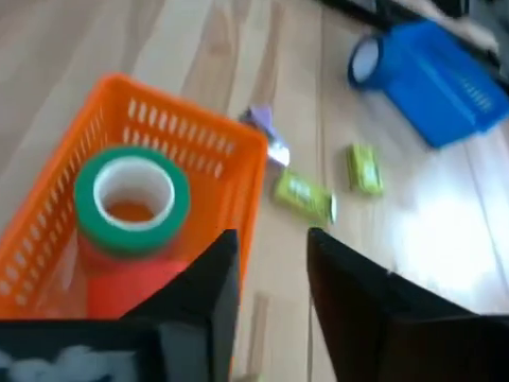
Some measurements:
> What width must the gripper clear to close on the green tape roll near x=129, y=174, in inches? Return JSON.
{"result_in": 2.3}
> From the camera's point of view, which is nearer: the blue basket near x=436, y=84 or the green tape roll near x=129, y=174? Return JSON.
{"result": "green tape roll"}
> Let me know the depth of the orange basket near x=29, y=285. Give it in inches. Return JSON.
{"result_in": 7.0}
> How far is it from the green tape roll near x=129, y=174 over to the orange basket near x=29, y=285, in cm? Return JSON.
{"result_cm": 7.7}
